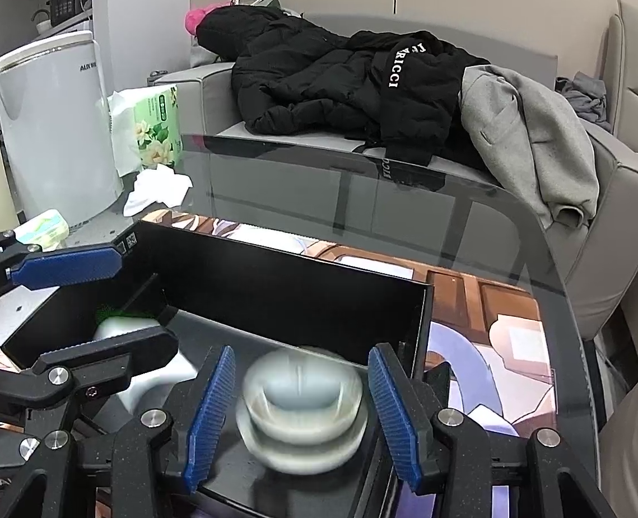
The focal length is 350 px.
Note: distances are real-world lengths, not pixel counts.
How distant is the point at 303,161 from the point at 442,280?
292mm

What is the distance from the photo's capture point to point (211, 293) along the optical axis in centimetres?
20.5

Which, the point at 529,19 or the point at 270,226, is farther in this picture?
the point at 529,19

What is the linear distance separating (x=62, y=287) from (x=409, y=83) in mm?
724

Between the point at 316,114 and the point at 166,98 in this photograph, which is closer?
the point at 166,98

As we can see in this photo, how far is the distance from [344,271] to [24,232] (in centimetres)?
31.3

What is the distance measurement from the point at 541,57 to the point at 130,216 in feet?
4.404

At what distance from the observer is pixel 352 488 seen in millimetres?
140

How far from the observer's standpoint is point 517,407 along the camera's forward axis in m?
0.178

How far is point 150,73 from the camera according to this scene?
127.3 centimetres

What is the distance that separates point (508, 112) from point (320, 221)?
587 millimetres

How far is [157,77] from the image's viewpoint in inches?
49.56

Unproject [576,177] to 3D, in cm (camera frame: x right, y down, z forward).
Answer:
(55.7, -17.9, 57.4)

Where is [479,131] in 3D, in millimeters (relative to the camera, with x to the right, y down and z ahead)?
(349, -275, 650)

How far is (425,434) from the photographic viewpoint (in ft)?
0.235

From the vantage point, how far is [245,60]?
84.7 cm

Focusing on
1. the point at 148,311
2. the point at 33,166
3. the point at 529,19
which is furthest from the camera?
the point at 529,19

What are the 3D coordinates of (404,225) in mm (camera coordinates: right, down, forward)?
(89, -35, 350)

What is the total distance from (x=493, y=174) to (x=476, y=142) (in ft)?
0.256

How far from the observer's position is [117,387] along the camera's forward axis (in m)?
0.094

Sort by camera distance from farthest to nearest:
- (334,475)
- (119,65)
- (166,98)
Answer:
1. (119,65)
2. (166,98)
3. (334,475)

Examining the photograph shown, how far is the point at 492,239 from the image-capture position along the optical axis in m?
0.340

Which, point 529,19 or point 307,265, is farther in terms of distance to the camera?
point 529,19
